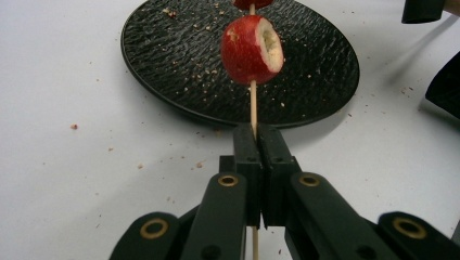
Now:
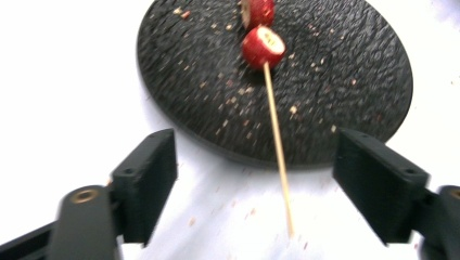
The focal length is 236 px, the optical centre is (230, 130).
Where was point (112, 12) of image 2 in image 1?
[113, 10]
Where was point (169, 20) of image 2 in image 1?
[158, 15]
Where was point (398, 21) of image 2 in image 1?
[359, 43]
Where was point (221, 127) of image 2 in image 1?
[182, 91]
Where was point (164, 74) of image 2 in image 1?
[143, 49]
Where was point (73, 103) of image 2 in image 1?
[61, 67]
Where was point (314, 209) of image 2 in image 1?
hidden
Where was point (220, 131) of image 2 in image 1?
[180, 93]
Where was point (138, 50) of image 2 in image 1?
[124, 29]
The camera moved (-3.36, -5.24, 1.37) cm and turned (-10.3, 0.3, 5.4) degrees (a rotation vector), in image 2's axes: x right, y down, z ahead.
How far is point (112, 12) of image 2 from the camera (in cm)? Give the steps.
In image 1: (113, 10)
Lens distortion: small
Corrected for the turn = (113, 10) rotated by (10.3, -0.3, -5.4) degrees = (84, -36)
Disparity in y = -36 - 12 = -48 px
Pixels from centre = -36 - 130 = -166 px
Depth = (focal length * move down - pixels from centre * move ahead) / disparity = (236 * (-5.24) - (-166) * 1.37) / (-48) = (-1236.64 - (-227.42)) / (-48) = -1009.22 / (-48) = 21.0 cm
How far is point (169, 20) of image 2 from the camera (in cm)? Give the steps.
In image 1: (158, 15)
Lens distortion: small
Corrected for the turn = (158, 15) rotated by (10.3, -0.3, -5.4) degrees = (135, -35)
Disparity in y = -35 - 20 = -55 px
Pixels from centre = -35 - 130 = -165 px
Depth = (focal length * move down - pixels from centre * move ahead) / disparity = (236 * (-5.24) - (-165) * 1.37) / (-55) = (-1236.64 - (-226.05)) / (-55) = -1010.59 / (-55) = 18.4 cm
